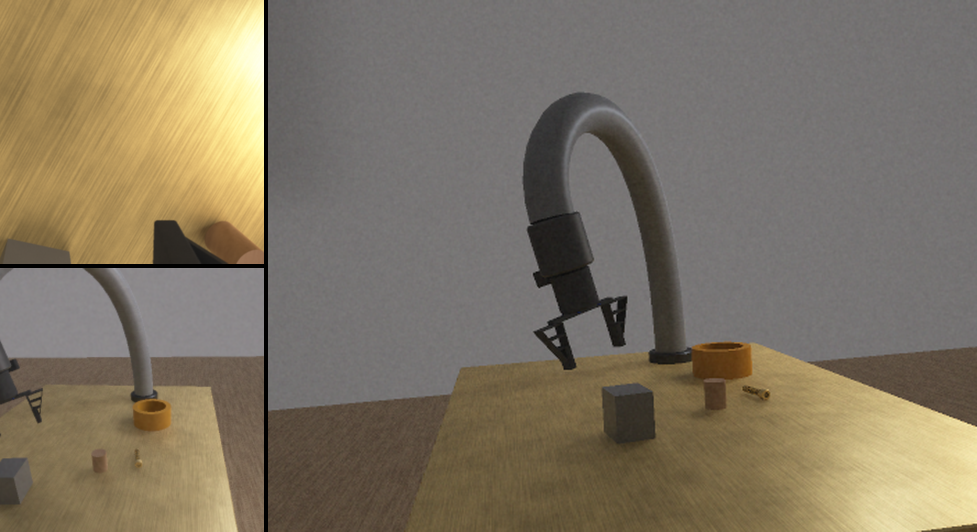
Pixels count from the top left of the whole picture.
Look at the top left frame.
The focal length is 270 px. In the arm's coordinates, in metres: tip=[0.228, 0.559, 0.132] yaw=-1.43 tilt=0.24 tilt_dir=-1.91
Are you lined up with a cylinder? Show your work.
Cylinder: at (233, 245)
Spot straight below the gripper: (52, 165)
Error right in the picture ≈ 0.137 m
Error up in the picture ≈ -0.067 m
Picture right, in the arm's axes = (cos(yaw), sin(yaw)) = (cos(-1.43), sin(-1.43)) = (0.140, -0.990)
Picture up, in the arm's axes = (-sin(yaw), cos(yaw)) = (0.990, 0.140)
Move = error right × picture right + error up × picture up = 0.137 × (0.140, -0.990) + (-0.067) × (0.990, 0.140) = (-0.047, -0.145) m
Target = tip + move = (0.228, 0.559) + (-0.047, -0.145) = (0.181, 0.414) m
Distance to move = √((-0.047)² + (-0.145)²) = 0.152 m
Lined up (within 0.02 m)? 0.152 ≥ 0.02, so no
